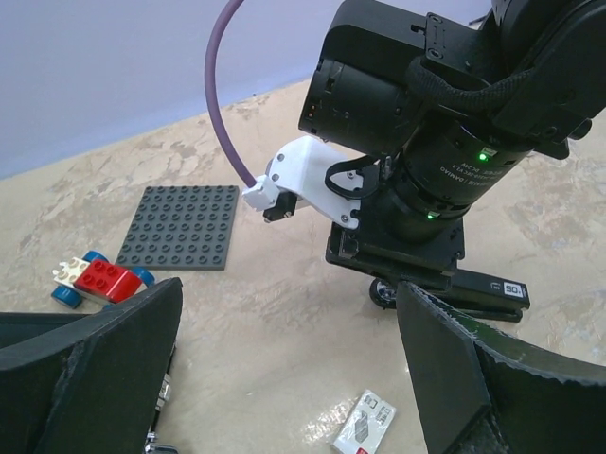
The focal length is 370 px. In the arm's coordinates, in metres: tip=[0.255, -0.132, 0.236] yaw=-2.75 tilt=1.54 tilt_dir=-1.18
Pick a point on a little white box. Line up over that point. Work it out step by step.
Little white box: pixel (365, 423)
Where the gripper would land: (315, 422)
Gap right in the picture ≈ 0.042 m
Gap up in the picture ≈ -0.005 m
Picture right, in the arm's axes = (cos(yaw), sin(yaw)) = (cos(-2.75), sin(-2.75)) = (-0.924, -0.382)
Picture up, in the arm's axes = (-sin(yaw), cos(yaw)) = (0.382, -0.924)
Move = gap right × picture right + gap up × picture up = 0.042 × (-0.924, -0.382) + (-0.005) × (0.382, -0.924) = (-0.041, -0.011) m
New position = tip + move = (0.255, -0.132) + (-0.041, -0.011) = (0.214, -0.143) m
Distance to move = √((-0.041)² + (-0.011)²) = 0.042 m
Lined up to begin with (within 0.02 m)? 0.042 ≥ 0.02, so no
